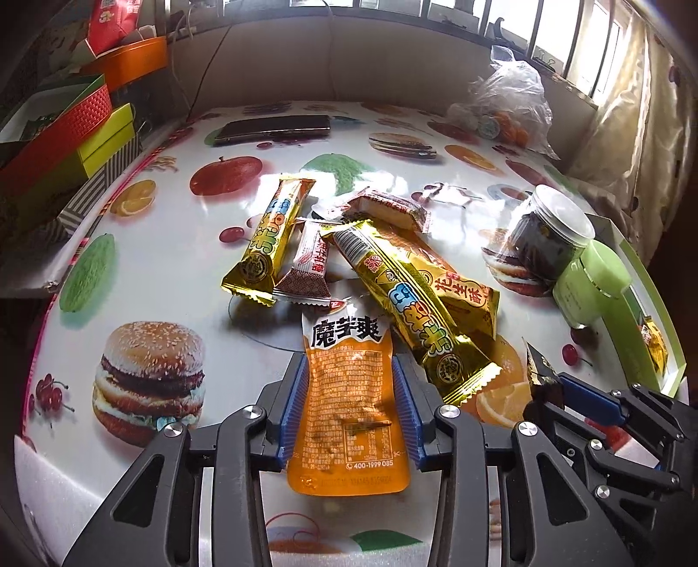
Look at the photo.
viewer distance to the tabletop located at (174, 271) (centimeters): 17.0
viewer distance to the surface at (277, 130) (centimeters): 30.4
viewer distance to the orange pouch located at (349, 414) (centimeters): 10.8
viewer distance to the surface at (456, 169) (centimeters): 29.1
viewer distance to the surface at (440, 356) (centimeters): 11.6
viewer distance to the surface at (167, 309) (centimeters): 15.2
